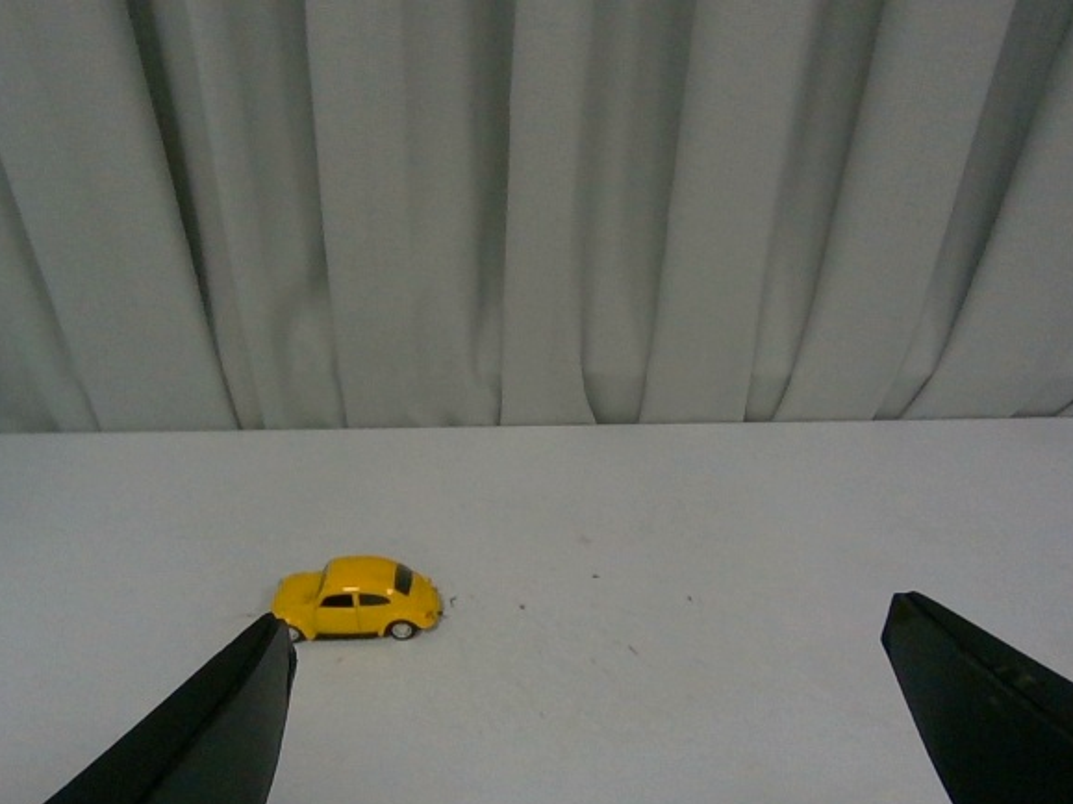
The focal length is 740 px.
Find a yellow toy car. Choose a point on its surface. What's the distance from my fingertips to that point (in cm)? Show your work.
Where the fingertips would meet: pixel (555, 619), depth: about 10.0 cm
Yellow toy car: pixel (362, 593), depth: about 42.1 cm
Forward = object depth - fingertip depth = 42.1 - 10.0 = 32.1 cm
Right of the fingertips: about -8.5 cm
Down from the fingertips: about 5.8 cm
Total distance = sqrt(forward^2 + right^2 + down^2) = sqrt(32.1^2 + (-8.5)^2 + 5.8^2) = 33.7 cm
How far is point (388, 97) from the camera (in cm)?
50.6
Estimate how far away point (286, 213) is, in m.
0.57
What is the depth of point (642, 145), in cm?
55.5
